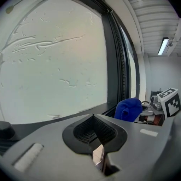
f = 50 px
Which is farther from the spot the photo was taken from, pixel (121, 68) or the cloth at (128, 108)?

Pixel (121, 68) is the more distant one.

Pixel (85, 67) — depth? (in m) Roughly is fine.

Pixel (85, 67) sits about 0.17 m away.

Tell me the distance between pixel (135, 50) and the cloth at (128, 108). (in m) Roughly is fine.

Just about 2.68 m.

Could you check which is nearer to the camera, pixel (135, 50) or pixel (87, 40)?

Pixel (87, 40) is nearer the lens.

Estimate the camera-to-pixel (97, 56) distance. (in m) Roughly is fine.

Pixel (97, 56) sits about 0.21 m away.

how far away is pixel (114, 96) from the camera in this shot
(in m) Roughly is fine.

Its depth is about 0.24 m.

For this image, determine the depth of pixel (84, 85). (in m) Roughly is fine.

Depth: 0.18 m.

